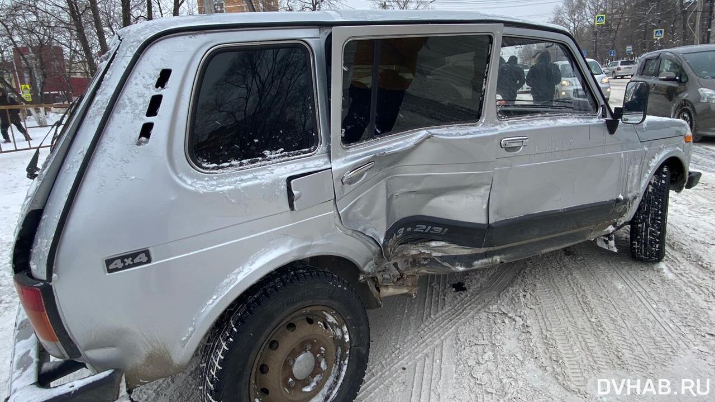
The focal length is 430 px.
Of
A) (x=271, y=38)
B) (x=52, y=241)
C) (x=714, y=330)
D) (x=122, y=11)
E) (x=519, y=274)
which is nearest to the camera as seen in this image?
(x=52, y=241)

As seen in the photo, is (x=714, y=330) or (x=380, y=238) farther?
(x=714, y=330)

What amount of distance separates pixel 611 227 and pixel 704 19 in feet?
143

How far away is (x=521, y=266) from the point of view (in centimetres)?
414

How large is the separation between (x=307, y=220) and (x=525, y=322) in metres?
2.05

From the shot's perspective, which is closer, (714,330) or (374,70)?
(374,70)

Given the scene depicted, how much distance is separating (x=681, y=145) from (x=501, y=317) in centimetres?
242

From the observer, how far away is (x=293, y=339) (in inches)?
85.8

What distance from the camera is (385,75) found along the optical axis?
2492 millimetres

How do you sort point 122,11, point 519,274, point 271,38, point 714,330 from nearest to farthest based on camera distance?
point 271,38
point 714,330
point 519,274
point 122,11

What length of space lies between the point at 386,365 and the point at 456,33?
7.24ft

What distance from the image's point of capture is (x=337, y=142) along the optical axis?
7.54 feet

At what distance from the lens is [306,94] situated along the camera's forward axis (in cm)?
221

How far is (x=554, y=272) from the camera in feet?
13.1

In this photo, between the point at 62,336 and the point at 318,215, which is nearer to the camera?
the point at 62,336

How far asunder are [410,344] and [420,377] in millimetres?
337

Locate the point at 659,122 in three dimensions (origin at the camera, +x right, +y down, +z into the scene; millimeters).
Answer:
(2665, -694, 3764)

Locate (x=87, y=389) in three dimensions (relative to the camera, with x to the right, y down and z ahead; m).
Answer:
(-1.09, 0.76, 1.72)

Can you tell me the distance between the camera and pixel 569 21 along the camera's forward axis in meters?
75.4

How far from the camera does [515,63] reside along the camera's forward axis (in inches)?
121

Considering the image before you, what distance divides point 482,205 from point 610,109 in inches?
56.7

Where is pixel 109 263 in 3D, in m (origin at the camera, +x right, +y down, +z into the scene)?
(-0.98, 0.24, 1.68)

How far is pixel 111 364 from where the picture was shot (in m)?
1.83
